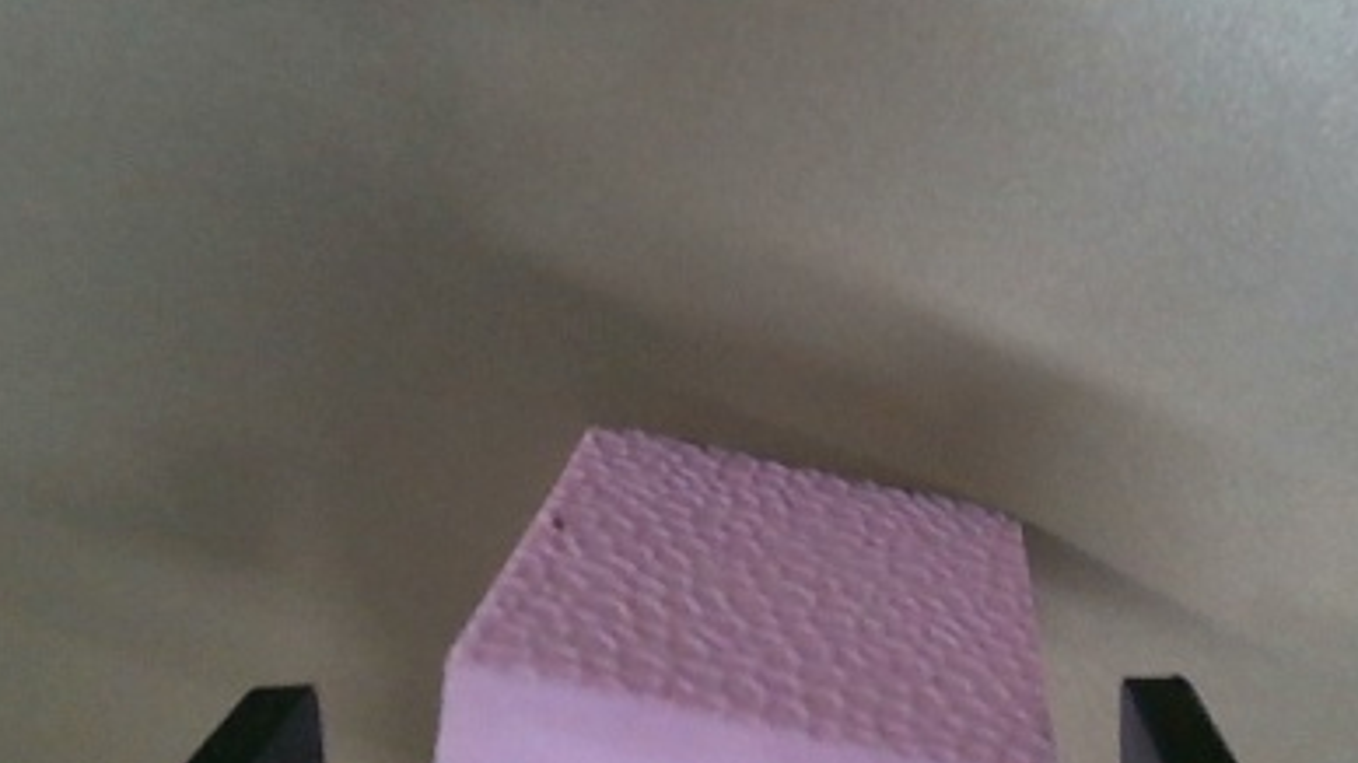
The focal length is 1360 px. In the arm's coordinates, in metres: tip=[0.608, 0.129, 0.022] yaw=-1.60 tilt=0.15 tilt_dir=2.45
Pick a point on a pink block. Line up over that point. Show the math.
Pink block: pixel (747, 761)
Going straight down, the gripper lands at: (723, 698)
Error right in the image ≈ 0.008 m
Error up in the image ≈ 0.015 m, after correcting for the viewing angle (in raw pixels, the point is below the landing spot)
Image right, in the arm's axes = (cos(yaw), sin(yaw)) = (cos(-1.60), sin(-1.60)) = (-0.029, -1.000)
Image up, in the arm's axes = (-sin(yaw), cos(yaw)) = (1.000, -0.029)
Move = error right × image right + error up × image up = 0.008 × (-0.029, -1.000) + 0.015 × (1.000, -0.029) = (0.015, -0.008) m
Target = tip + move = (0.608, 0.129) + (0.015, -0.008) = (0.623, 0.121) m
Distance to move = √(0.015² + (-0.008)²) = 0.017 m
Lined up before the move (within 0.02 m)? 0.017 < 0.02, so yes
